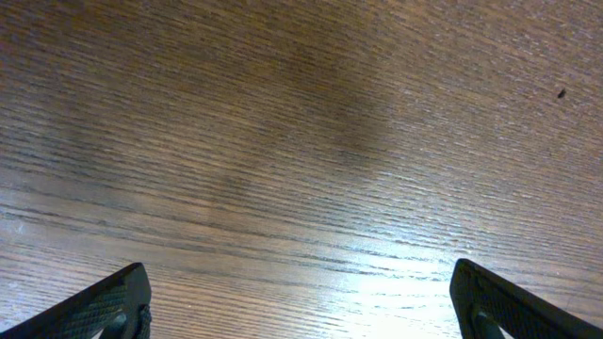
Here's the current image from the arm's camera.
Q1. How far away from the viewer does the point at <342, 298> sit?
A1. 13.4 cm

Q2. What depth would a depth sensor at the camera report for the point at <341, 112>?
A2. 11.1 cm

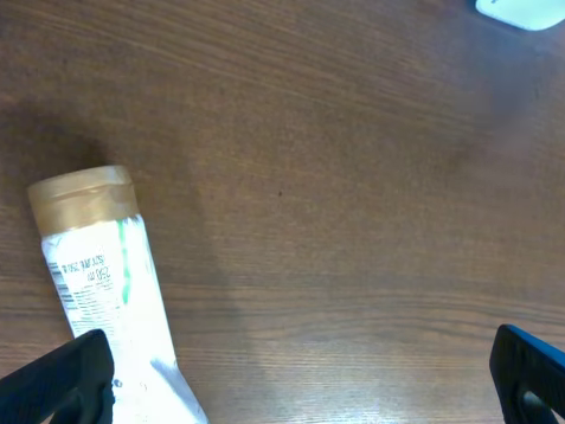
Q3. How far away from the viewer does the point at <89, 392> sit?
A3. 8.8 cm

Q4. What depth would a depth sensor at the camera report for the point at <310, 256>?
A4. 27.2 cm

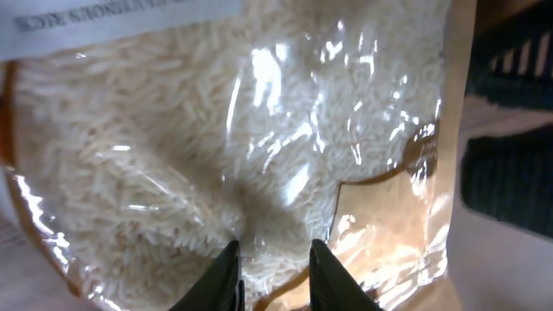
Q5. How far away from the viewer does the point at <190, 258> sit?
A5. 9.4 cm

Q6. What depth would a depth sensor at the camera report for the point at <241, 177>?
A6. 9.2 cm

